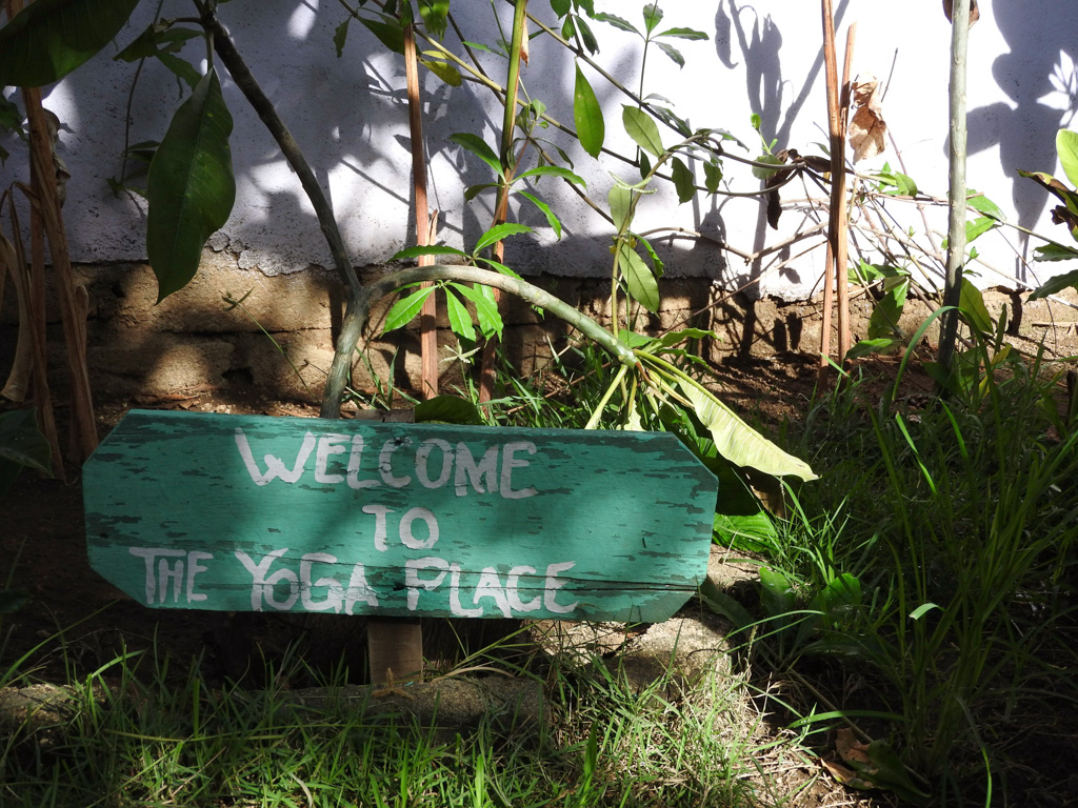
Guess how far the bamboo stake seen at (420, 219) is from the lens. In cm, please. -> 154
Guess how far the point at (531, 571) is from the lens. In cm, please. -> 104
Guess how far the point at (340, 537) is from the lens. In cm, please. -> 101
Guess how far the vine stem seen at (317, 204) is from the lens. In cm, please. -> 114
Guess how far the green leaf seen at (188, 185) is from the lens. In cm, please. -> 96
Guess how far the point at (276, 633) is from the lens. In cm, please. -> 124
